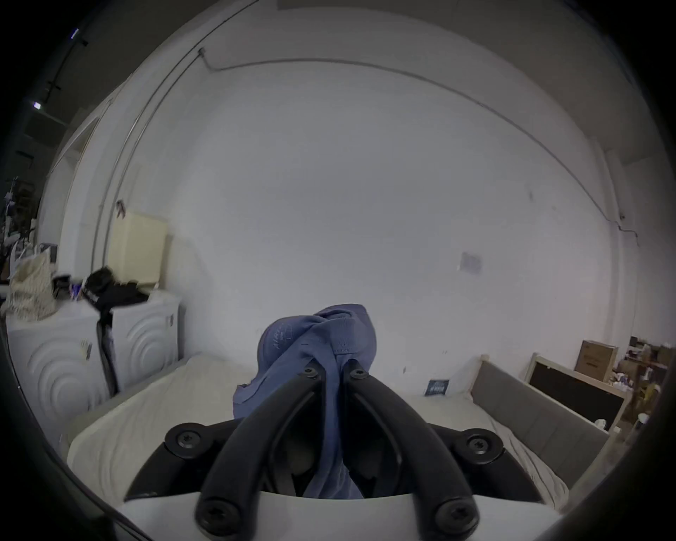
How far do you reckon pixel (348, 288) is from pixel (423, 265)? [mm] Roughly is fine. 501 mm
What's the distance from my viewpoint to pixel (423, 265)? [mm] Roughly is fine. 1205 mm
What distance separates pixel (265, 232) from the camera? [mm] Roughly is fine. 1188 mm
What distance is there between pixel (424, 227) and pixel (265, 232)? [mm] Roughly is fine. 1015 mm
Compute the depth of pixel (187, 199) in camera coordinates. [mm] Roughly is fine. 1182 mm
